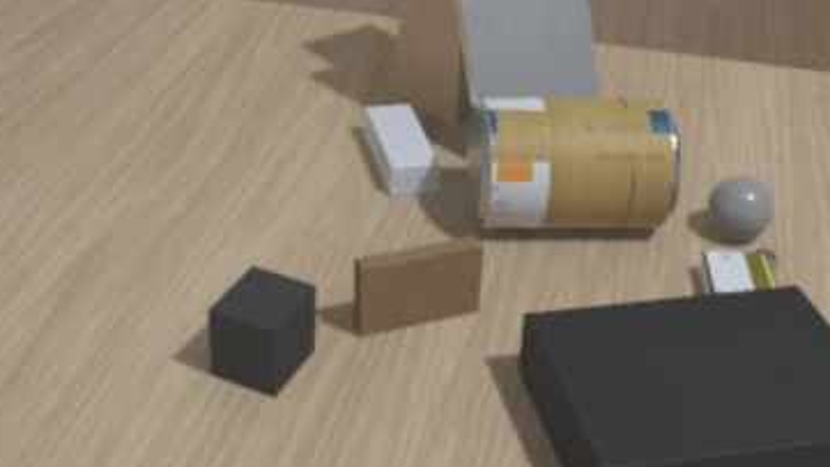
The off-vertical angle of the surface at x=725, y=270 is 90 degrees.
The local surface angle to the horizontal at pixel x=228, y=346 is 90 degrees.
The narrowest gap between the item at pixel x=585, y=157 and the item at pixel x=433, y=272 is 4.7 cm.
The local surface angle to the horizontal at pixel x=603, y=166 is 63 degrees.
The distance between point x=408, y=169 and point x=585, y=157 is 11.4 cm.
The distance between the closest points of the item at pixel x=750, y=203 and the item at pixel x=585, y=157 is 2.4 cm.
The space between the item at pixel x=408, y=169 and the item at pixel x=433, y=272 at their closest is 10.9 cm.
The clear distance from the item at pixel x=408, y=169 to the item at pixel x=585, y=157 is 1.6 cm.
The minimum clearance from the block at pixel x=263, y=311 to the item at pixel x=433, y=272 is 2.4 cm.
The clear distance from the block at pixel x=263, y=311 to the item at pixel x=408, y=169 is 14.8 cm.
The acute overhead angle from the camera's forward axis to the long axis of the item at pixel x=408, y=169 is 15 degrees.
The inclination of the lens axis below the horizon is 34 degrees.
